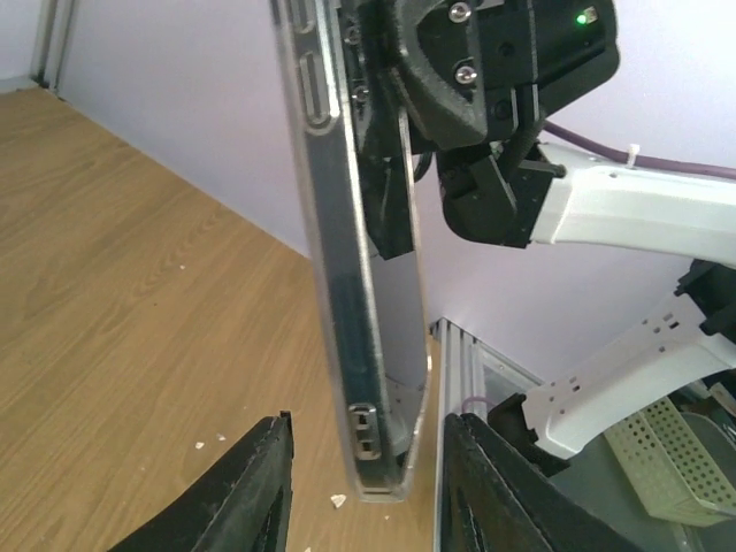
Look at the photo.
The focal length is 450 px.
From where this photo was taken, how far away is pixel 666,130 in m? 0.584
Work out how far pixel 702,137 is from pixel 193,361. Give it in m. 0.684
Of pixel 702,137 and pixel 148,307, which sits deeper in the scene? pixel 702,137
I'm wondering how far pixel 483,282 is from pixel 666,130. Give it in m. 0.329
